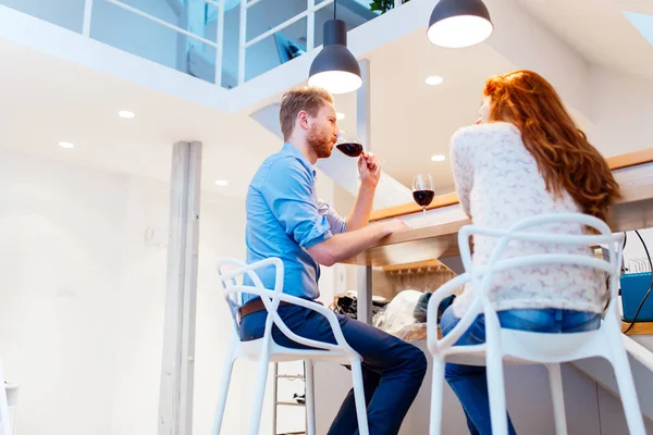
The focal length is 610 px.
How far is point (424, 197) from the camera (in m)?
1.832
